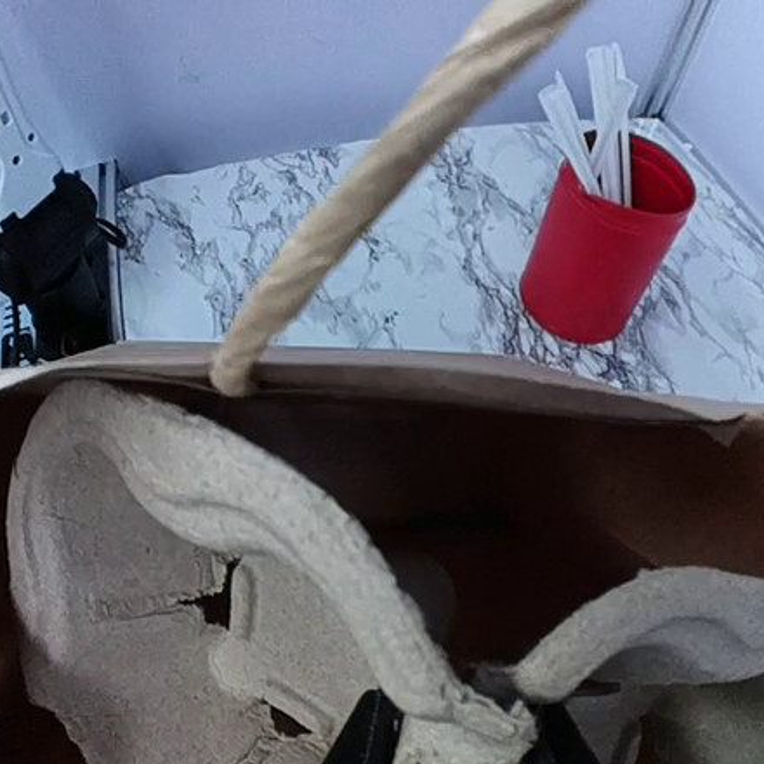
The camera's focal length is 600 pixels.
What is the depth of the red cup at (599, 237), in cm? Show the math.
Physical size ≈ 9.6 cm
Endpoints: (547, 211), (659, 267)
Size in pixels = sqrt((659 - 547)^2 + (267 - 211)^2) = 125 px
Depth = focal length * physical size / size in pixels = 600 * 9.6 / 125 = 46.1 cm
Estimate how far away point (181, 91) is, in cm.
52.3
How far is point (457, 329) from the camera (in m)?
0.497
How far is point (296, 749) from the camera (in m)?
0.120
